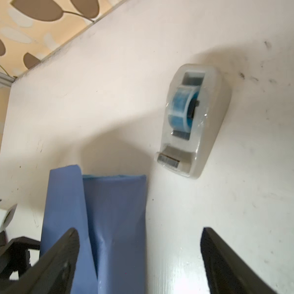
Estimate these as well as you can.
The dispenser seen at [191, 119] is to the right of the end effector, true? yep
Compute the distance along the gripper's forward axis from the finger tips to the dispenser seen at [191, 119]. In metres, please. 0.101
